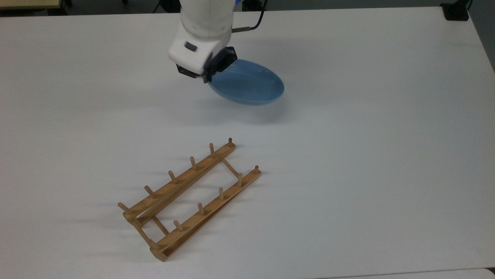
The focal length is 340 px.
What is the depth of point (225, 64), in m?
0.735
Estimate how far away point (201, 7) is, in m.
0.495
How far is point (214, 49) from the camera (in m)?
0.587
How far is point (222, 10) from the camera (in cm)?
51.0
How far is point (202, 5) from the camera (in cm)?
49.1
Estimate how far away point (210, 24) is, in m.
0.537
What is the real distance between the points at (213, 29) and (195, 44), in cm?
4.4
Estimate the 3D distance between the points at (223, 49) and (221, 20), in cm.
11.3
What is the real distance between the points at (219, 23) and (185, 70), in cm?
18.6
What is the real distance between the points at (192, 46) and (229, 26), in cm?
7.0
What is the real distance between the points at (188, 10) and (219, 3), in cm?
5.2
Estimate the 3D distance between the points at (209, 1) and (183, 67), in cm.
13.5
